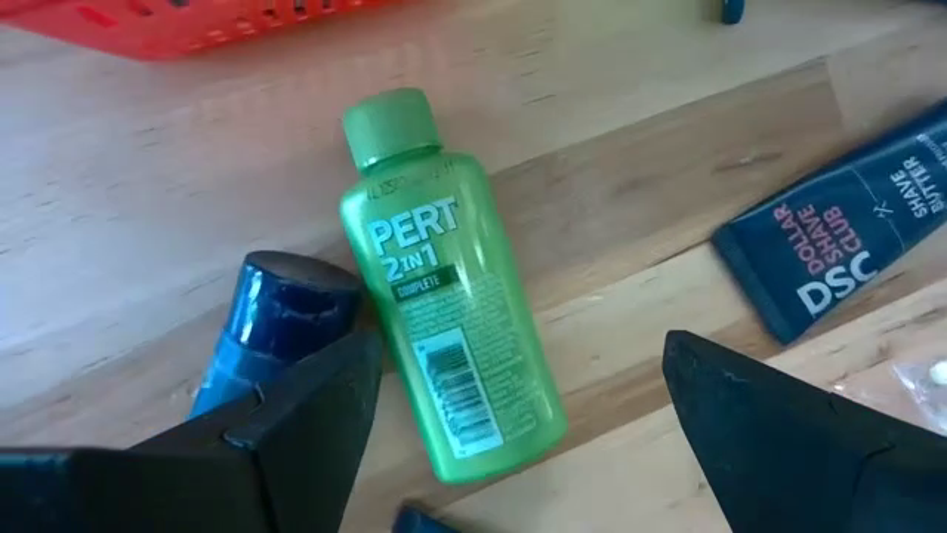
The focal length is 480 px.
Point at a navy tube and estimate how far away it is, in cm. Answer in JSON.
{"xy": [844, 239], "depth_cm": 14.6}
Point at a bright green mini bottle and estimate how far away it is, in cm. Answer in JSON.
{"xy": [446, 313], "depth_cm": 11.2}
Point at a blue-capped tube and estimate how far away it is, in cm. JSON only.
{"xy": [274, 317], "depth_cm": 10.3}
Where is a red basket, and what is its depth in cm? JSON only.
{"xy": [179, 22], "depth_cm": 10.3}
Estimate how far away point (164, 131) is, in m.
0.120
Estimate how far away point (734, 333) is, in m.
0.153
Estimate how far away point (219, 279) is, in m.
0.124
